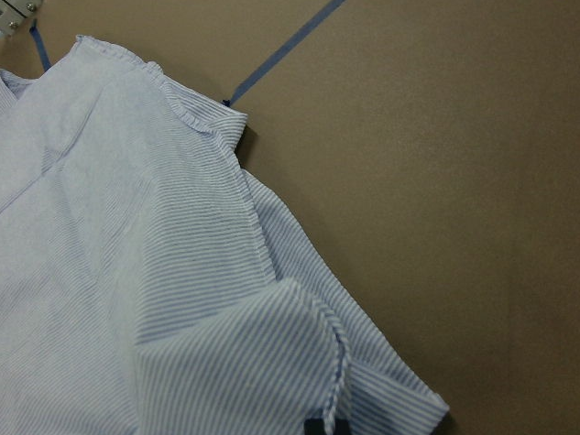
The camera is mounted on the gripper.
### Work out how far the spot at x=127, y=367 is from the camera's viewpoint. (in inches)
9.2

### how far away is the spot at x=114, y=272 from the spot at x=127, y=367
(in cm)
6.1

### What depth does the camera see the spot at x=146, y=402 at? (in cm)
18.1

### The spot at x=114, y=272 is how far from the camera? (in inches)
10.4

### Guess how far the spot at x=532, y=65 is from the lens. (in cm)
21.4

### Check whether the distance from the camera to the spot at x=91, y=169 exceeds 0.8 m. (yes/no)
No.

